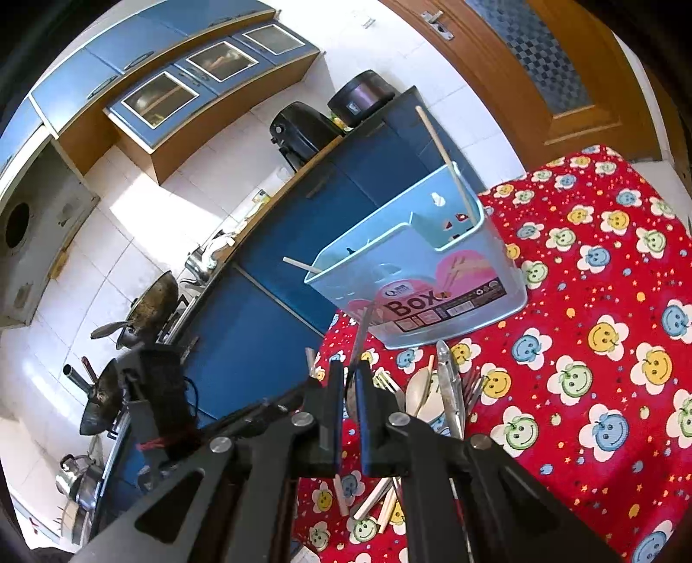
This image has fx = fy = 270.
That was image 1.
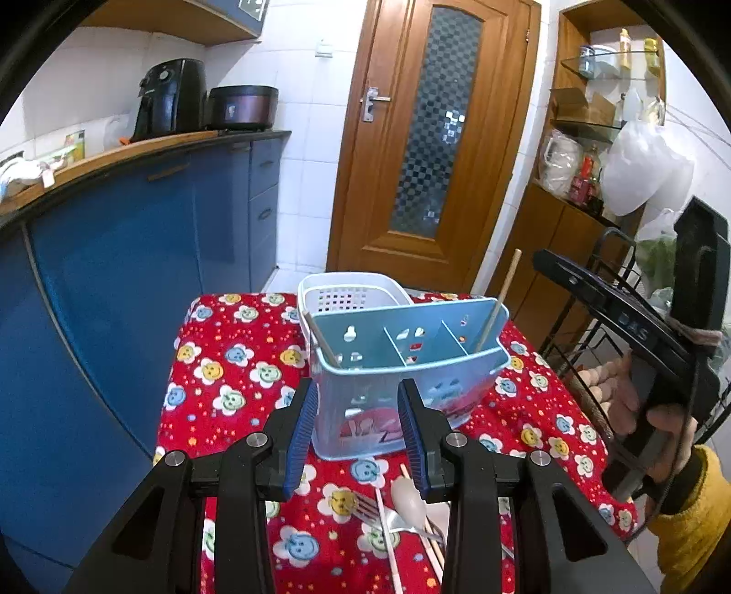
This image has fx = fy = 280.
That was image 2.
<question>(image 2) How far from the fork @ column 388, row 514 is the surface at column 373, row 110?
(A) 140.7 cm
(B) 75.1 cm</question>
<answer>(A) 140.7 cm</answer>
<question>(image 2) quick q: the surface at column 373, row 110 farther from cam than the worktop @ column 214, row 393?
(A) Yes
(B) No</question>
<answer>(A) Yes</answer>
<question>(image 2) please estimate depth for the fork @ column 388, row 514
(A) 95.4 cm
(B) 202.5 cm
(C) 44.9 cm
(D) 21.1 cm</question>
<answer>(D) 21.1 cm</answer>
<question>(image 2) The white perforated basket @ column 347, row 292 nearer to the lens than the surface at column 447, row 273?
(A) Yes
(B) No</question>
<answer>(A) Yes</answer>
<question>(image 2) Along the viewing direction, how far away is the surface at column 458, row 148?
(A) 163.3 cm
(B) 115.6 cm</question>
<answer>(B) 115.6 cm</answer>
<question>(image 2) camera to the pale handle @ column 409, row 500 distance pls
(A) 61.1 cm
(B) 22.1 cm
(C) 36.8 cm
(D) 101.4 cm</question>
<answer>(B) 22.1 cm</answer>
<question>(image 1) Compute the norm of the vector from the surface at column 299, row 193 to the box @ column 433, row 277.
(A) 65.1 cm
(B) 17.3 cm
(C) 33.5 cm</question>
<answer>(A) 65.1 cm</answer>
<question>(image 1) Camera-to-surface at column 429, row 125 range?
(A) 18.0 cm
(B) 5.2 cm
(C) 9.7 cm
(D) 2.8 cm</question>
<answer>(A) 18.0 cm</answer>
